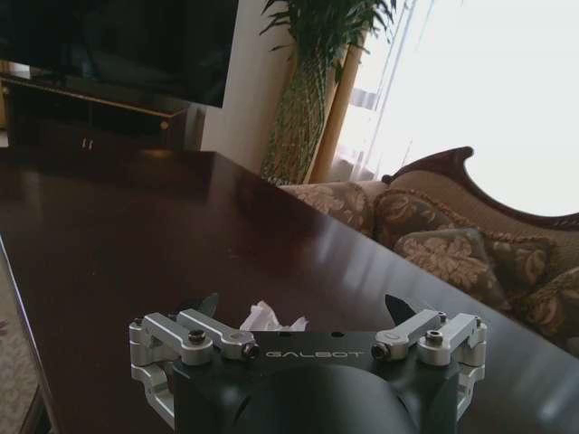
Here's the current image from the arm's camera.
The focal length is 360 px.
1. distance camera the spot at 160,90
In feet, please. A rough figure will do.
~7 feet.
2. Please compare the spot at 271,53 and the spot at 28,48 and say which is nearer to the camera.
The spot at 28,48.
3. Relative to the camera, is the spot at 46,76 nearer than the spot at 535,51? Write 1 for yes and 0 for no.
0
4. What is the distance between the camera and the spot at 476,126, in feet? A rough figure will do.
~7 feet.
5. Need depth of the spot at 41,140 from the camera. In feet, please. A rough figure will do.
~7 feet.
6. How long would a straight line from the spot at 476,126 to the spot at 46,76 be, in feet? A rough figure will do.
~9 feet.
